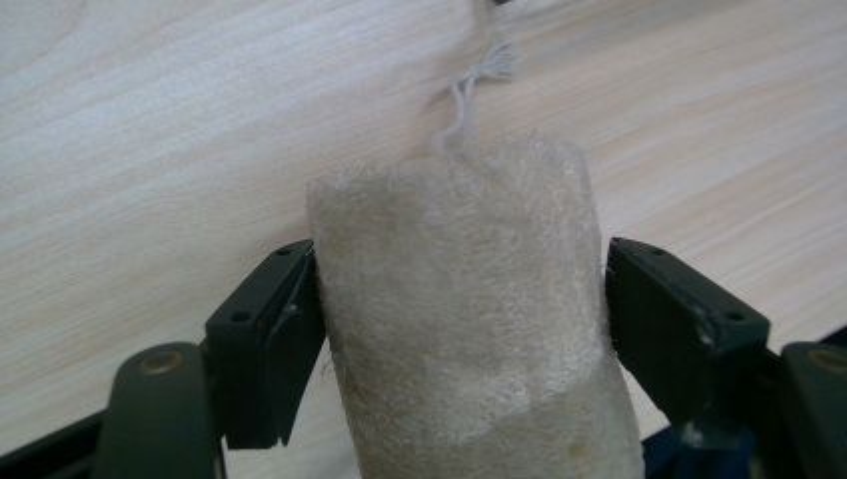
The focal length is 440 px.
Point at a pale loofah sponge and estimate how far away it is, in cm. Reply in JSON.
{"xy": [456, 240], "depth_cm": 7.6}
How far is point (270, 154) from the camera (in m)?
0.142
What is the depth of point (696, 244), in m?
0.198
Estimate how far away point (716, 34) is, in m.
0.178
